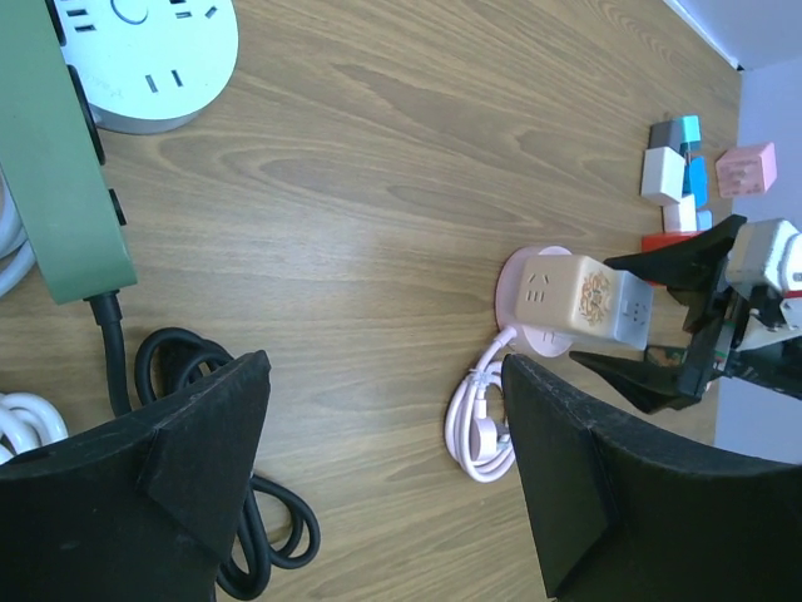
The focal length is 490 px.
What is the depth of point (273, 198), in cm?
30.0
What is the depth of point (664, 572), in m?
0.063
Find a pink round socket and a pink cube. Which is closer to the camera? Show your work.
Pink round socket: at (533, 341), depth ~ 42.4 cm
Pink cube: at (747, 168), depth ~ 70.1 cm
Compare the depths: 42.4 < 70.1
Closer: pink round socket
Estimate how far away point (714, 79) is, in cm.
71.3
